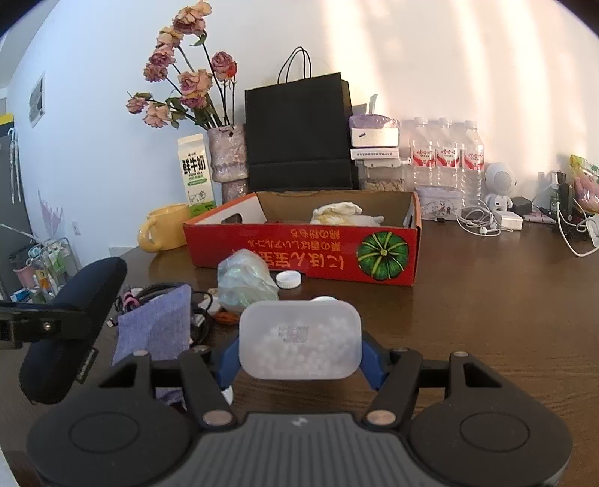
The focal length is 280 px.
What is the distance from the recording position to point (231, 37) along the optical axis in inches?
23.49

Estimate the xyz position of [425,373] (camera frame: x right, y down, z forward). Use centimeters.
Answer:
(4.3, 3.6, 8.5)

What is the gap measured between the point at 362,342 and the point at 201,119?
725 mm

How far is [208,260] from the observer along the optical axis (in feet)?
1.32

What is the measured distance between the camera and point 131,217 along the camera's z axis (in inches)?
41.23

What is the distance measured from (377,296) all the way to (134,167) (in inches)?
42.44

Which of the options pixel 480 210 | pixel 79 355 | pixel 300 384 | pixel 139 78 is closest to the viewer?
pixel 79 355

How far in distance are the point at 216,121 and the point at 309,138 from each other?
10.01 inches

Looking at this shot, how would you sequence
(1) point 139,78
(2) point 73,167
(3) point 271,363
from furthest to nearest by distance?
(2) point 73,167, (1) point 139,78, (3) point 271,363

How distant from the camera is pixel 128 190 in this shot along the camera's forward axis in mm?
989

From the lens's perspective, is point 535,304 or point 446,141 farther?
point 446,141

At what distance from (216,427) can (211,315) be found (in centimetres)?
23.9

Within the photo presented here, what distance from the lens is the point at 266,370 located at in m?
0.11

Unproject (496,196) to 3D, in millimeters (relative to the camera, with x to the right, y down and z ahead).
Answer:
(471, -176, 531)

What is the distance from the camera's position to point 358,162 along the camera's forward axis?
554mm

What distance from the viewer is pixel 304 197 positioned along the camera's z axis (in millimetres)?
543

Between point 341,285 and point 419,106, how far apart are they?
1.755 feet

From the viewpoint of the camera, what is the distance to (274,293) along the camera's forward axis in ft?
0.90

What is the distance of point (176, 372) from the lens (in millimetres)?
86

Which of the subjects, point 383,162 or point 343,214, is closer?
point 343,214

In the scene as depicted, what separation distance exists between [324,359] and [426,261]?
30.2cm

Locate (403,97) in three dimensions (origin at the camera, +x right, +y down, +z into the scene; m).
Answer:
(0.251, -0.424, 0.556)

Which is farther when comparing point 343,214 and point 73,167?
point 73,167
